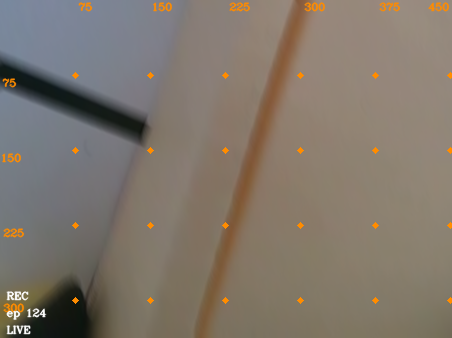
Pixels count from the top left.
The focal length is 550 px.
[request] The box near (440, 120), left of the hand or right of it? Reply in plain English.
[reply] Pretty sure it's right.
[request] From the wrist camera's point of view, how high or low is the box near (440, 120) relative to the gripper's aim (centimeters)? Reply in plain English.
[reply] 3.5 cm up in the tool frame.
